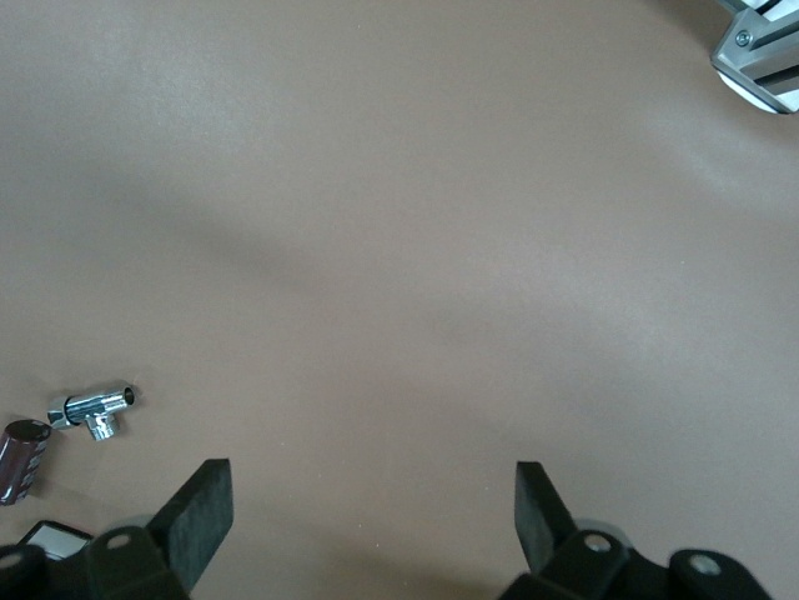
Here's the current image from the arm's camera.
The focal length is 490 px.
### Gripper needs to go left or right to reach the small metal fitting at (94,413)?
left

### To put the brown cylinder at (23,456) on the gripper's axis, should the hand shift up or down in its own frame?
down

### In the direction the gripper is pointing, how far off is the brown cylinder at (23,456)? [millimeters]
204

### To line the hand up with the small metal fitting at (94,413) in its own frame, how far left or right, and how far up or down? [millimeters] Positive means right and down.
(-232, 40)

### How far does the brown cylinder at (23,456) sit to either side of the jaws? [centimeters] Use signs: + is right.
-28.7

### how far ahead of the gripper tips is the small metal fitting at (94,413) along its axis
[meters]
0.208

